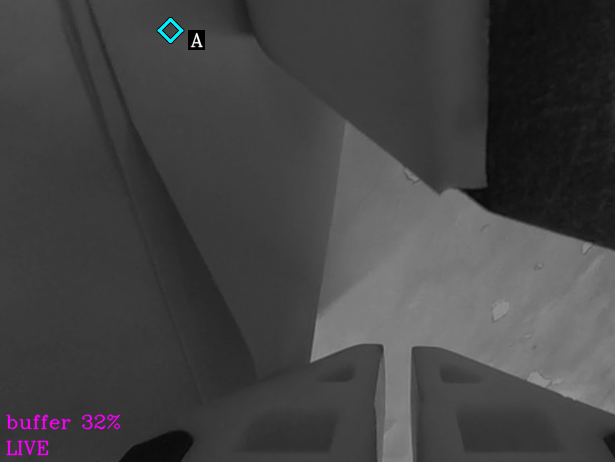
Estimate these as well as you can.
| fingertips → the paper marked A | 6.3cm |
